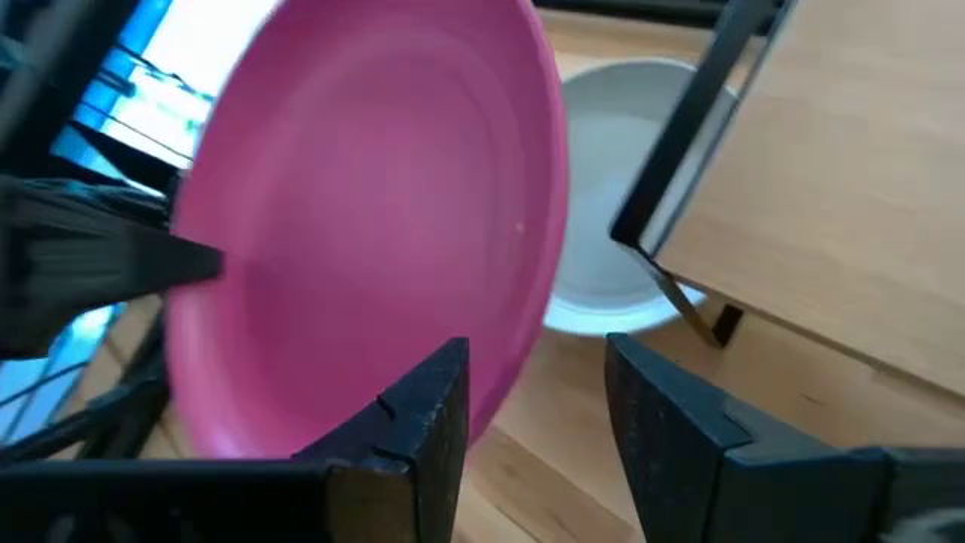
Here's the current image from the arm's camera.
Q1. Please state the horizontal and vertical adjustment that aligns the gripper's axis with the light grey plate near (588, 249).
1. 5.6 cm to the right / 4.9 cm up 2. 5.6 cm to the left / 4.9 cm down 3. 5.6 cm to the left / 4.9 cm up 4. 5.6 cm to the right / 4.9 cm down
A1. 4. 5.6 cm to the right / 4.9 cm down

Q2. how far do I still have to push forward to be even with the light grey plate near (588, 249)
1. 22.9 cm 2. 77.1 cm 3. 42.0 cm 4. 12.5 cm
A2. 1. 22.9 cm

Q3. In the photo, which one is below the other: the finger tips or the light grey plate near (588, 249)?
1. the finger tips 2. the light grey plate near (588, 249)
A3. 1. the finger tips

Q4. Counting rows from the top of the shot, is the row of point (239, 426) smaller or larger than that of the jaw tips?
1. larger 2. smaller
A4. 1. larger

